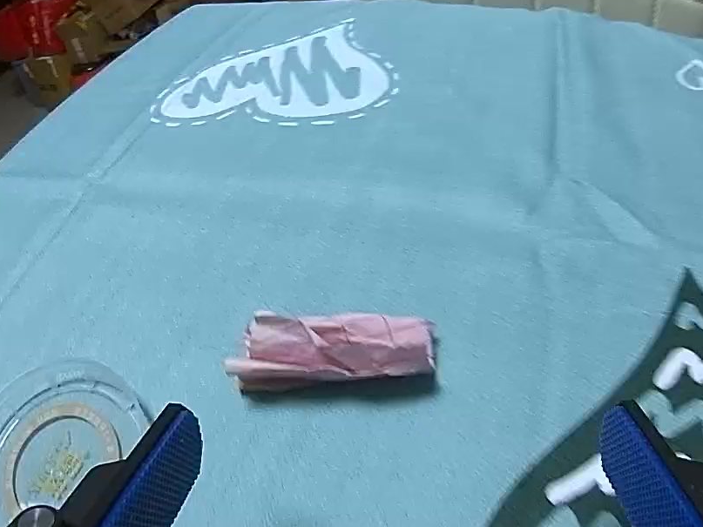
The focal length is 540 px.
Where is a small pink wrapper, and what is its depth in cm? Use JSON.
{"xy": [346, 346], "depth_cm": 16.2}
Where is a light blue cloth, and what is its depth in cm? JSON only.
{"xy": [524, 181], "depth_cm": 24.5}
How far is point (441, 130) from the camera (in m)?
0.277
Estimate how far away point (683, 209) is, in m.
0.226
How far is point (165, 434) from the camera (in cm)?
9.7
